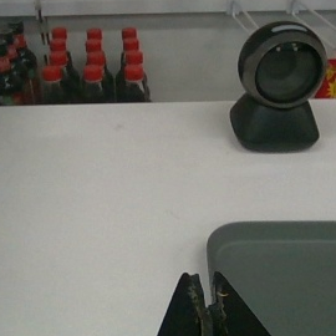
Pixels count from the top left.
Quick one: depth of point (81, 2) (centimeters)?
99.4cm
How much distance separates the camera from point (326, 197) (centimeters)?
49.0cm
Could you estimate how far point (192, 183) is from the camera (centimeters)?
50.6cm
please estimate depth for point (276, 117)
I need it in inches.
21.5in
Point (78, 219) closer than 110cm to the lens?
yes
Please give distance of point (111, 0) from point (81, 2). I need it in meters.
0.059m
